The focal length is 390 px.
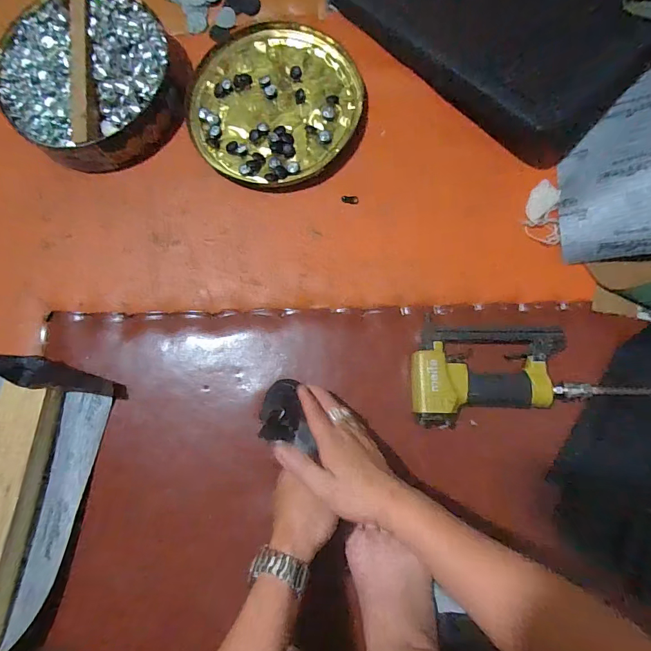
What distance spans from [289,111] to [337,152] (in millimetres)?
101

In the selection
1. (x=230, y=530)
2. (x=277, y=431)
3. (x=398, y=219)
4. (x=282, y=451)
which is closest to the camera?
(x=282, y=451)

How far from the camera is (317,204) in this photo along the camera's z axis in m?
0.56

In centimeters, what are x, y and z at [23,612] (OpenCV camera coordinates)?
(-38.4, 36.4, 47.9)

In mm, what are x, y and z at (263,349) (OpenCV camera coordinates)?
(-90, 35, 550)

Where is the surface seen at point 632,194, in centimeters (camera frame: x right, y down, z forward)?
(38.7, -16.7, 51.4)

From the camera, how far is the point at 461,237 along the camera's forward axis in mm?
576

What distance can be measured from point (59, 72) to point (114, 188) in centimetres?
17.3

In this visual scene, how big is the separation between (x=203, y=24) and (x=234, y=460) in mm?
673

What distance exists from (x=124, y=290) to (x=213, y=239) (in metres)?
0.15

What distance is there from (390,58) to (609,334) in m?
0.50

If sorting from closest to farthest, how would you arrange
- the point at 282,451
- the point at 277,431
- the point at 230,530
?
the point at 282,451 → the point at 277,431 → the point at 230,530

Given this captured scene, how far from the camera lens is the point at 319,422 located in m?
0.43

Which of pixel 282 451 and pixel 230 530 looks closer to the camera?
pixel 282 451

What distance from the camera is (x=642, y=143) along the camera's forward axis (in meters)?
0.52

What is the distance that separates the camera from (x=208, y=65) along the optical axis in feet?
1.94

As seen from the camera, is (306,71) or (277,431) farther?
(306,71)

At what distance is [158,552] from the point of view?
20.31 inches

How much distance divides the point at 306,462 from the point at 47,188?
57.8cm

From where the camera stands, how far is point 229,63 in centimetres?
59.2

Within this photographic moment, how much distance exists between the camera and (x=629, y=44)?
52.2cm

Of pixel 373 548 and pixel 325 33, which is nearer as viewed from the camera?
pixel 373 548

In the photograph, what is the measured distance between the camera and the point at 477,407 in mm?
528
